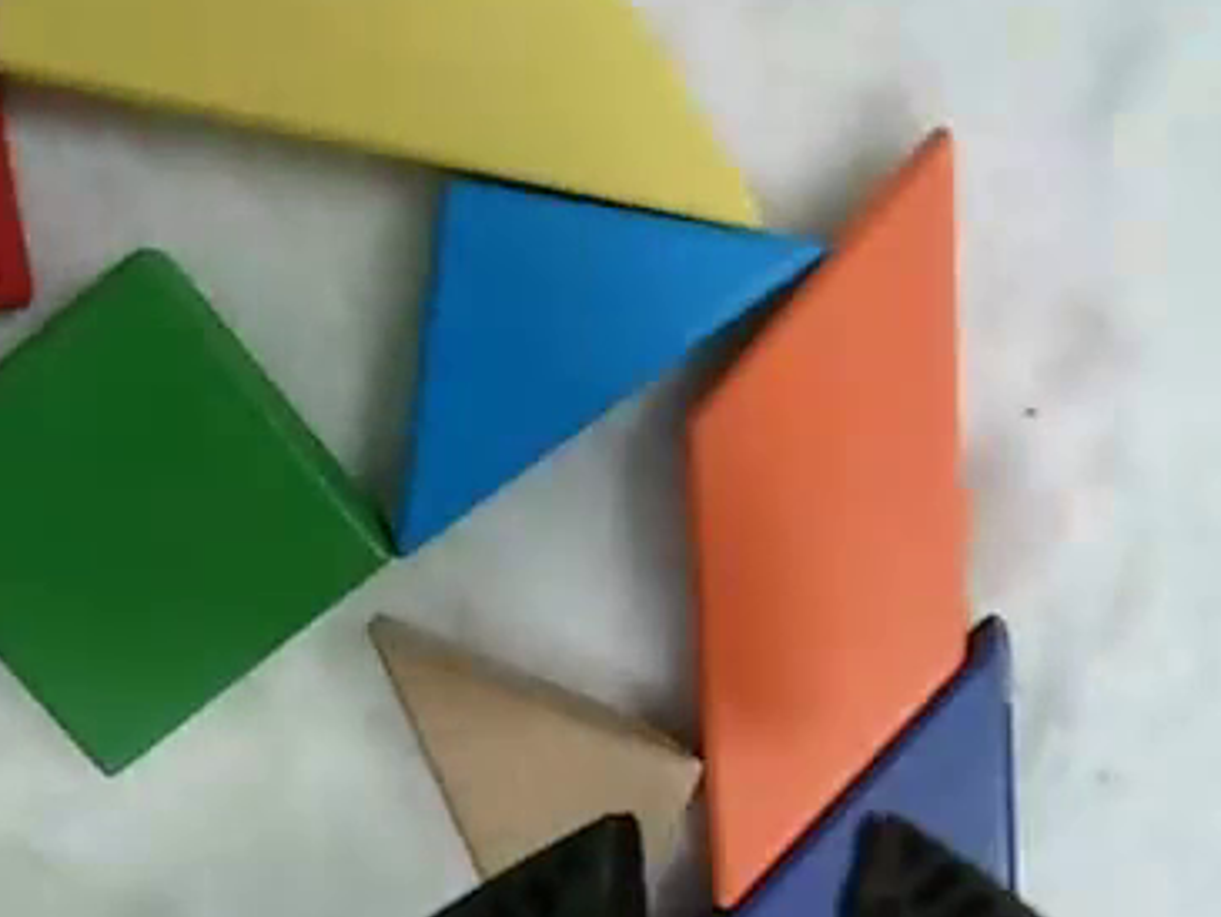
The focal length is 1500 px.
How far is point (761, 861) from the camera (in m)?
0.149
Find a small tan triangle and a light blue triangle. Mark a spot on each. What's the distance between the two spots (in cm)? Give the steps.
Small tan triangle: pixel (533, 758), depth ≈ 14.6 cm
Light blue triangle: pixel (570, 299), depth ≈ 13.3 cm
Difference in the image plane ≈ 4.2 cm
Depth difference = 14.6 − 13.3 = 1.3 cm
Total distance = √(difference in the image plane² + depth difference²) = √(4.2² + 1.3²) = 4.4 cm
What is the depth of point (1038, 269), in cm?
14.6
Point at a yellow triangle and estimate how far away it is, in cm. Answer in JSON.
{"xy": [423, 5], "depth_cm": 13.0}
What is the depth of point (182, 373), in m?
0.134
